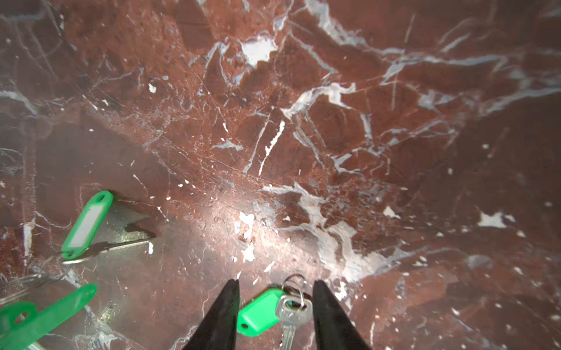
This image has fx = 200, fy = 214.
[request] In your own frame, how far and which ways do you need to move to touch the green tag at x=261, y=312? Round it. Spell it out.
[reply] Left: one centimetre, down: six centimetres and forward: two centimetres
